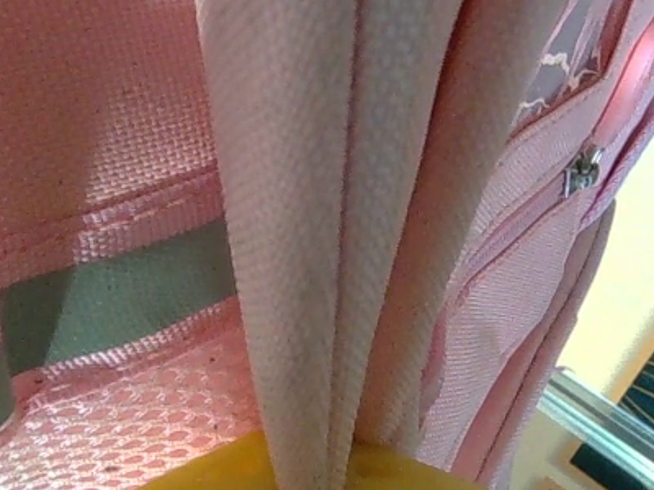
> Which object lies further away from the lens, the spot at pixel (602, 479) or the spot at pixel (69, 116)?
the spot at pixel (602, 479)
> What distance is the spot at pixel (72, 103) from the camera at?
approx. 70 mm
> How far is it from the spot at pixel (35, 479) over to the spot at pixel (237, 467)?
approx. 30 mm
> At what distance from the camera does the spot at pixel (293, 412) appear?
approx. 69 mm
